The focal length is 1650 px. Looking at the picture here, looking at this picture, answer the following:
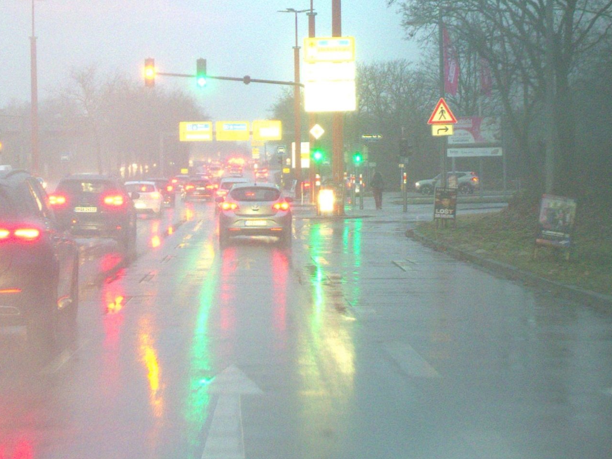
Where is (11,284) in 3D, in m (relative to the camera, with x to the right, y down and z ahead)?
(-2.44, 0.45, 13.63)

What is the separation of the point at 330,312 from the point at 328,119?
758 centimetres

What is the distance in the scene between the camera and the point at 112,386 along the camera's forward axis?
1361cm

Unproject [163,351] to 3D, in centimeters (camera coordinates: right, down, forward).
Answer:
(-120, 102, 1387)

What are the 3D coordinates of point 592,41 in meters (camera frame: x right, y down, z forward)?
(7.96, -5.20, 45.95)

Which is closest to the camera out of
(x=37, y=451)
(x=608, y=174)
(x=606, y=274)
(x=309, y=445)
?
(x=37, y=451)

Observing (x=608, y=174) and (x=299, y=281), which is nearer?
(x=608, y=174)

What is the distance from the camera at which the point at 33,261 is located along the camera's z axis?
538 inches

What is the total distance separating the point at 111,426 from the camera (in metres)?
13.7

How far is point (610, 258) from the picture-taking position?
2905 centimetres

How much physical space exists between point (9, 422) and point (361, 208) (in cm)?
5206

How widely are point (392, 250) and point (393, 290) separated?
1.57 m

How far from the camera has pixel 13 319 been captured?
1361 cm

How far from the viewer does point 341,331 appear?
65.4 meters

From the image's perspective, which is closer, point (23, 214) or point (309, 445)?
point (23, 214)

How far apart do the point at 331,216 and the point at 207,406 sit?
8.92 m

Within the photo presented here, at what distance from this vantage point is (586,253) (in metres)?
31.0

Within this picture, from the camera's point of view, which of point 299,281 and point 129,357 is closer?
point 129,357

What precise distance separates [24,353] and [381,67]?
171 feet

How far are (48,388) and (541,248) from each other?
20.6 meters

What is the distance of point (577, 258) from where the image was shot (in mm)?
29113

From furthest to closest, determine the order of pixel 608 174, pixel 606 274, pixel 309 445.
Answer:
1. pixel 309 445
2. pixel 608 174
3. pixel 606 274

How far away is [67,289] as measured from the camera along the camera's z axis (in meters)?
13.7
